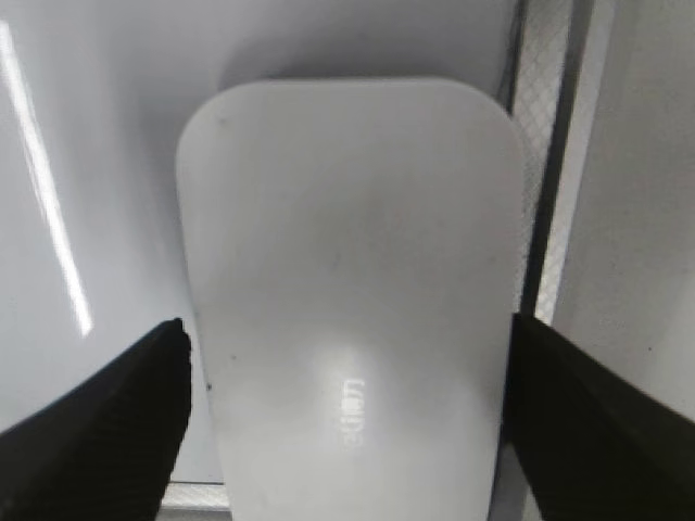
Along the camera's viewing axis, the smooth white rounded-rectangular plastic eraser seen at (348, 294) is 10.4 cm out.
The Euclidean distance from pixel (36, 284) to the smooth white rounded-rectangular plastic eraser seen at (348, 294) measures 9.5 cm.
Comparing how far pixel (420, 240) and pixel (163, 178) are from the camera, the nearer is pixel (420, 240).
